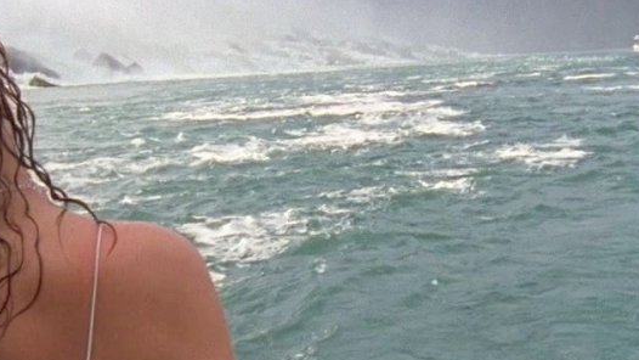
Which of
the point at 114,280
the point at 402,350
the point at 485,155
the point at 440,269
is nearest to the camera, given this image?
the point at 114,280

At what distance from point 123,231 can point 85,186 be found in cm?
1159

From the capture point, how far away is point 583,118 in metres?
19.0

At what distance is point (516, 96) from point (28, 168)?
2452 cm

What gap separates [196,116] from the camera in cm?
2265

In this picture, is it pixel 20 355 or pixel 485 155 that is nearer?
pixel 20 355

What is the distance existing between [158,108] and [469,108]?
8.98 metres

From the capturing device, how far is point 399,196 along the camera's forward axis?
36.6 feet

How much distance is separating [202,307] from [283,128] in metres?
17.8

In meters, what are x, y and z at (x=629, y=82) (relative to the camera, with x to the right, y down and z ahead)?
(9.69, -3.08, 29.17)

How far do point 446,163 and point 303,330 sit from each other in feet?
23.9

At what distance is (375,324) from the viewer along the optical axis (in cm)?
677

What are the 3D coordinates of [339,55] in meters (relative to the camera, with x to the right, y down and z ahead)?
(1.32, -8.38, 60.80)

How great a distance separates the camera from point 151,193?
1176cm

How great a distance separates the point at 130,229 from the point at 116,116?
75.8 ft

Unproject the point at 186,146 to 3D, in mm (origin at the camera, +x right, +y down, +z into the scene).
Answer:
(-2457, -615, 16464)

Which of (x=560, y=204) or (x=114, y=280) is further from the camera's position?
(x=560, y=204)

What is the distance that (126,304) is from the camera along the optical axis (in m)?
1.20

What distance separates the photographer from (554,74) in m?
35.4

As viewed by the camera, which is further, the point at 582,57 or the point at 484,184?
the point at 582,57

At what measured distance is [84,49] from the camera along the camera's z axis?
47641 millimetres

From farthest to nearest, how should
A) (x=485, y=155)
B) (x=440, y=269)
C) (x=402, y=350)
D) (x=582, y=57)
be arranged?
(x=582, y=57) → (x=485, y=155) → (x=440, y=269) → (x=402, y=350)

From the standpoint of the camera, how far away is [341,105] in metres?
24.7
